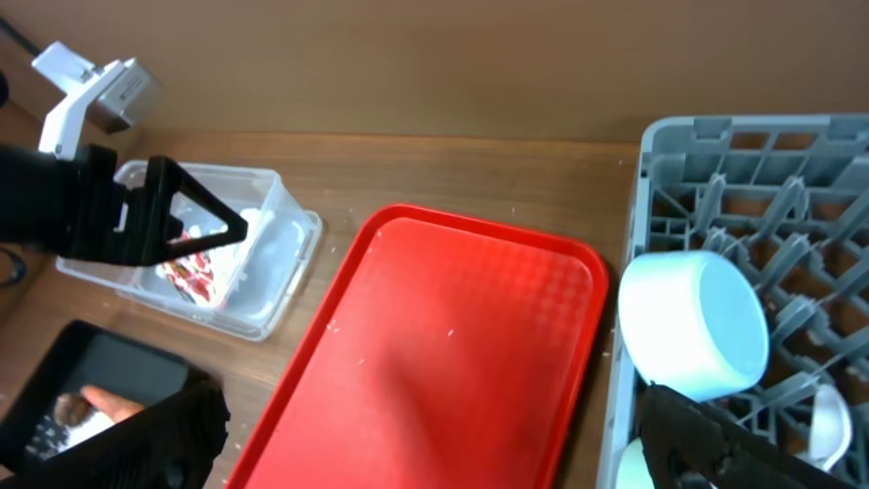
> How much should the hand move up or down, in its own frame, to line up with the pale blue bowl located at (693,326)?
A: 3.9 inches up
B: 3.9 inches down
B
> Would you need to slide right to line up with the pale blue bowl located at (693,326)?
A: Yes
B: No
A
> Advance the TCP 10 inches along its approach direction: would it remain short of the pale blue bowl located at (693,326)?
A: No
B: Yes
A
